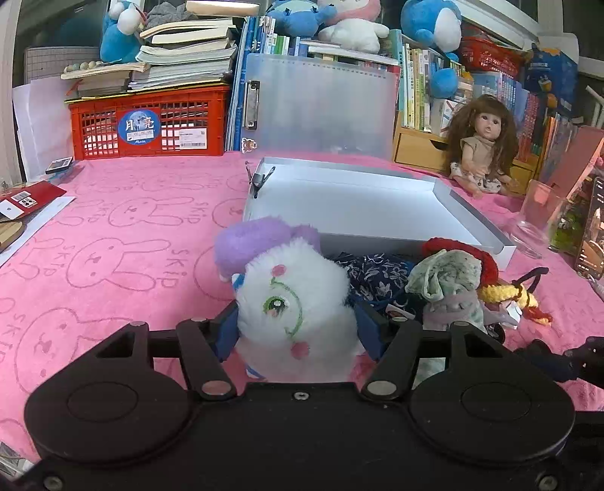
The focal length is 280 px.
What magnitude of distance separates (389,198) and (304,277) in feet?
1.019

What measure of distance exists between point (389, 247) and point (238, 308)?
0.154 meters

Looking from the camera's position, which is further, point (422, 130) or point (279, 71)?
point (422, 130)

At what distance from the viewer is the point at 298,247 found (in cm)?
15.4

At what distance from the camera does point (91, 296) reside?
0.179 m

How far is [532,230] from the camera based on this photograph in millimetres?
325

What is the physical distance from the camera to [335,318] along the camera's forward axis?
13.3cm

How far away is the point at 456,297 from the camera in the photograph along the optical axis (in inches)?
5.62

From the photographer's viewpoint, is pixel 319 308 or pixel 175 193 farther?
pixel 175 193

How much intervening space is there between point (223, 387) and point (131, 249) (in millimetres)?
233

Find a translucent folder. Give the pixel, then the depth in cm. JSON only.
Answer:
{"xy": [321, 106], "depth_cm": 53.4}

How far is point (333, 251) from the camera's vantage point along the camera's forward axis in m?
0.240

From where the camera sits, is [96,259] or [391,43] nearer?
[96,259]

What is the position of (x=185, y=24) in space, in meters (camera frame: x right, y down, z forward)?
(-0.220, -0.408, 0.389)

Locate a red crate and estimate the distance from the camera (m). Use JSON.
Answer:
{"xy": [151, 125], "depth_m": 0.495}

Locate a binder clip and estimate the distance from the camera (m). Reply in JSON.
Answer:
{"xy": [260, 178], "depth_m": 0.336}

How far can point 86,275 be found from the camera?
19.7 cm

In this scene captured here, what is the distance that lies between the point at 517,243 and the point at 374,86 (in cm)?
41.8

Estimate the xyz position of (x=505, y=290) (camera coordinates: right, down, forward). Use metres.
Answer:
(0.176, 0.045, 0.193)

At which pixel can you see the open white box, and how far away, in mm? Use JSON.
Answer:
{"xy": [358, 204], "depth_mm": 376}

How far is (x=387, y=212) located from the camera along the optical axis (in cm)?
36.6

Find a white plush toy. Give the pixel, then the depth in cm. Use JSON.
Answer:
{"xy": [294, 302], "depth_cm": 13.4}
